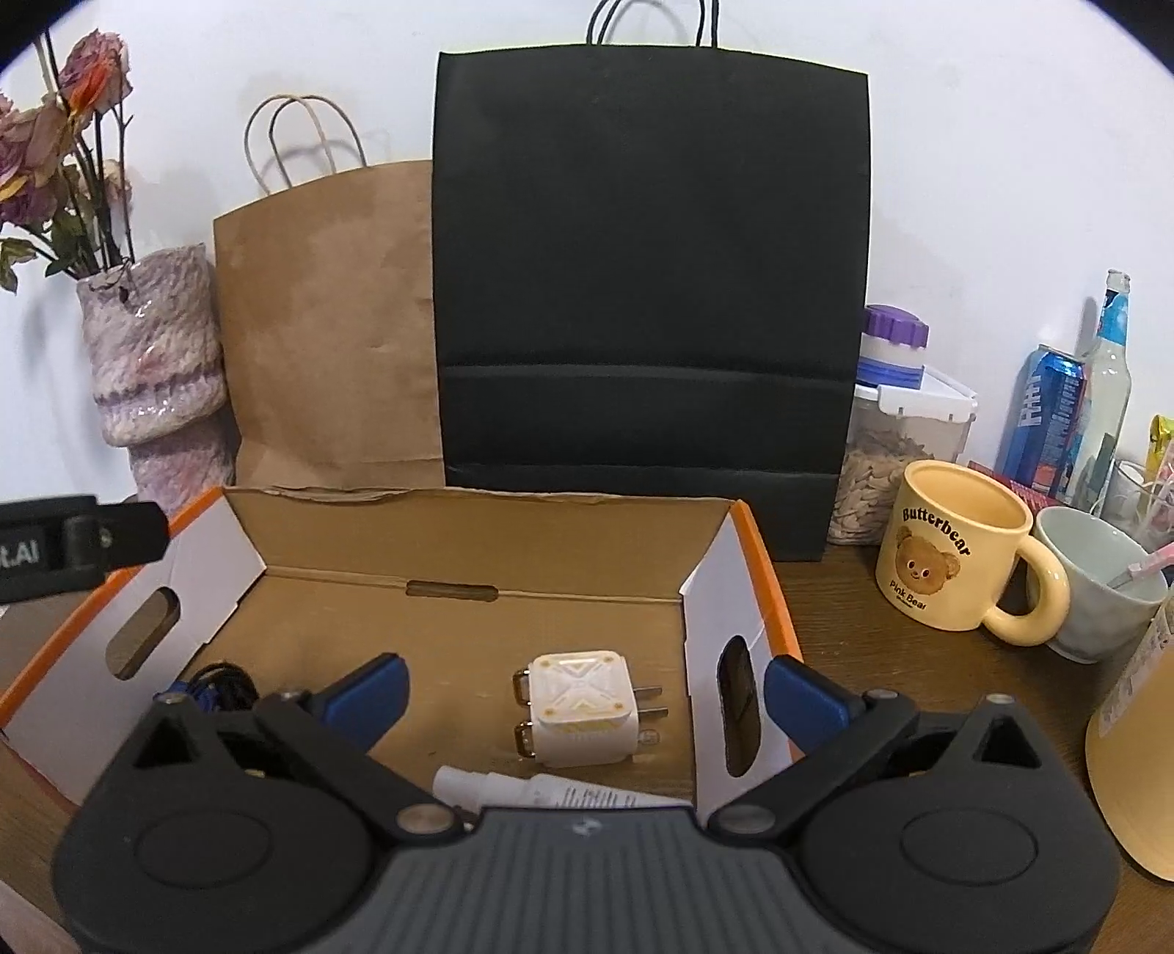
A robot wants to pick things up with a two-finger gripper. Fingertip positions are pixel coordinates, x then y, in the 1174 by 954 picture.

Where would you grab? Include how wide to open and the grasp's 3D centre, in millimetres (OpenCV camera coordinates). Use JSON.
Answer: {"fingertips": [[502, 709], [653, 698]], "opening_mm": 70, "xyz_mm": [-5, 80, 241]}

